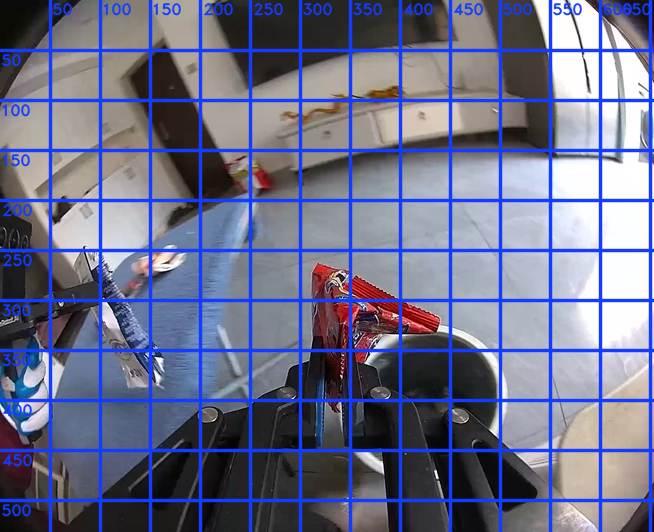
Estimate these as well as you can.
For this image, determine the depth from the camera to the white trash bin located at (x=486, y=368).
Somewhere near 309 mm.
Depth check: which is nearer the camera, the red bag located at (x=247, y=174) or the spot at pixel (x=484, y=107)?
The closer one is the spot at pixel (x=484, y=107).
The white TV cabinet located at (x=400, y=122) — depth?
Maybe 1343 mm.
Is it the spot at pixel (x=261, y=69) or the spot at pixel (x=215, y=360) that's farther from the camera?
Looks like the spot at pixel (x=261, y=69).
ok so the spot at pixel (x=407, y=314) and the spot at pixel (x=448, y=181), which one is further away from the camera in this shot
Probably the spot at pixel (x=448, y=181).
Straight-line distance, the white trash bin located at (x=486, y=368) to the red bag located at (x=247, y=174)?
The distance is about 1863 mm.
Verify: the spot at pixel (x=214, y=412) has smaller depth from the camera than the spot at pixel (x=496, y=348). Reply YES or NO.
YES
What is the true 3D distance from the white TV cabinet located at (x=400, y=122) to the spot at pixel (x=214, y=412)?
Roughly 1710 mm in a straight line.
